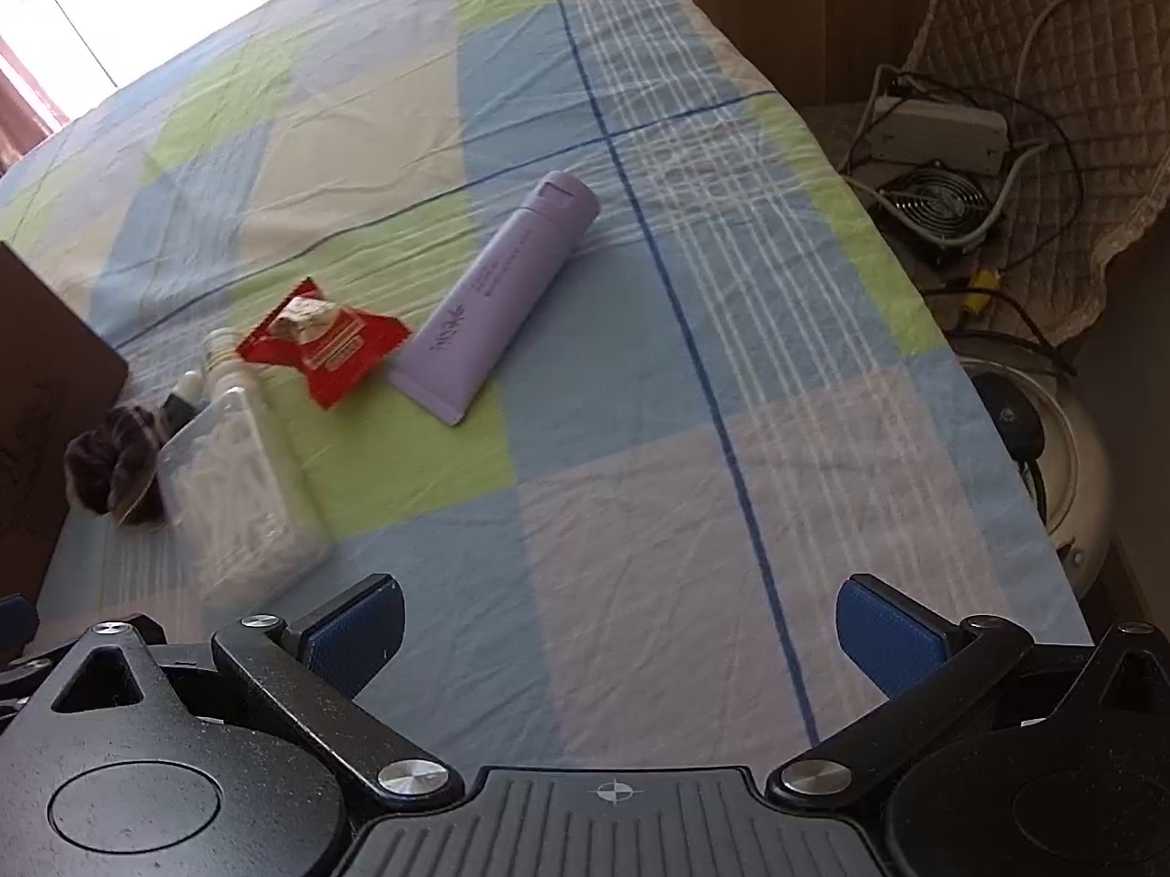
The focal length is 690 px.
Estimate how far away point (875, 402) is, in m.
0.23
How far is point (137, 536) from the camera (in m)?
0.27
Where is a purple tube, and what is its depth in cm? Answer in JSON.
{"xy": [449, 357], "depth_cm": 27.0}
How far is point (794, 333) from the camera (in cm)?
25.4
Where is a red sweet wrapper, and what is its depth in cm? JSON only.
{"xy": [317, 336], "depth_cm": 27.0}
